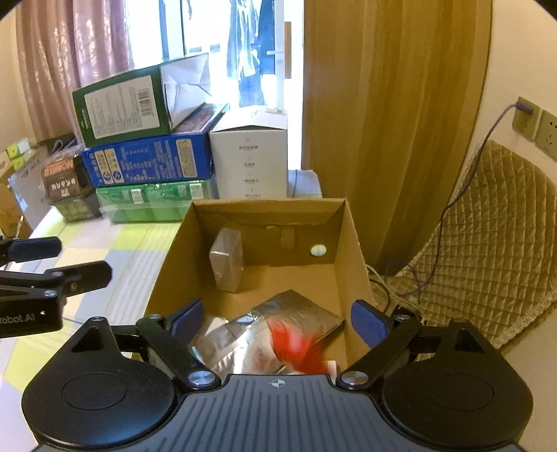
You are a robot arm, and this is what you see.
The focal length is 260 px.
how far point (x=332, y=237) from point (x=352, y=206)
Use inches.
Answer:
14.9 in
Tell me how far into the scene point (x=332, y=237) sits, measured from the camera. Use inches.
Answer:
14.5 in
Tell me: point (x=228, y=290) or point (x=352, y=206), which is nearer the camera?
Answer:
point (x=228, y=290)
I'd like the distance from the camera to point (x=173, y=33). Use inches.
Answer:
40.9 in
Camera distance of point (x=240, y=29), in inches?
Answer:
52.9 in
What's the distance from my viewpoint to point (x=331, y=20), in inches?
Answer:
14.8 in
